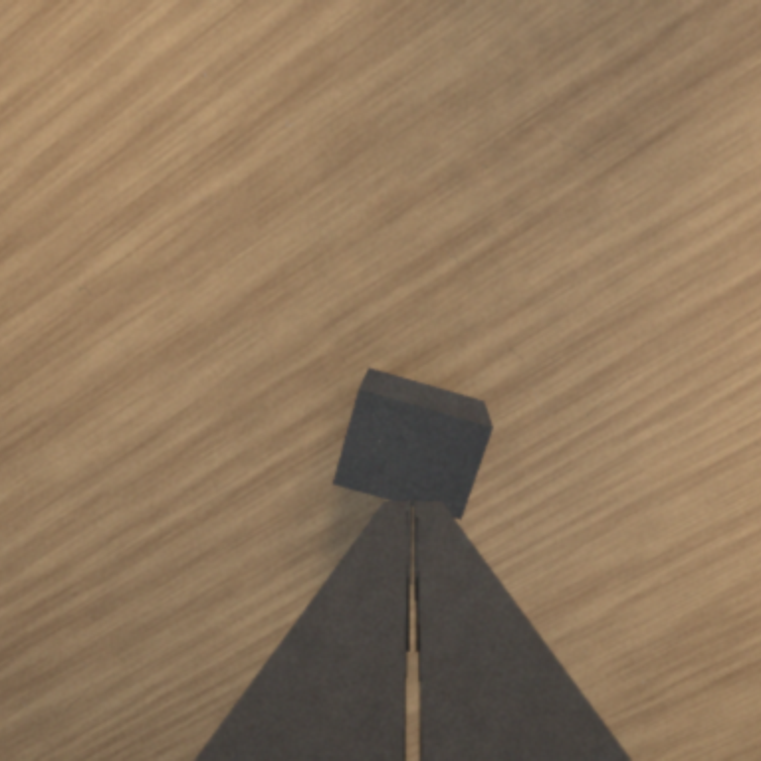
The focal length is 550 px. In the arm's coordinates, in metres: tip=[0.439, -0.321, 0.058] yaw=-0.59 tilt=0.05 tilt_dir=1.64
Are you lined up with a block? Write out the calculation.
Block: at (413, 442)
Spot straight below the gripper: (416, 461)
Error right in the image ≈ -0.001 m
Error up in the image ≈ 0.007 m
Image right, in the arm's axes = (cos(yaw), sin(yaw)) = (cos(-0.59), sin(-0.59)) = (0.831, -0.556)
Image up, in the arm's axes = (-sin(yaw), cos(yaw)) = (0.556, 0.831)
Move = error right × image right + error up × image up = -0.001 × (0.831, -0.556) + 0.007 × (0.556, 0.831) = (0.003, 0.006) m
New position = tip + move = (0.439, -0.321) + (0.003, 0.006) = (0.442, -0.315) m
Length of the move = √(0.003² + 0.006²) = 0.007 m
Lined up (within 0.02 m)? 0.007 < 0.02, so yes
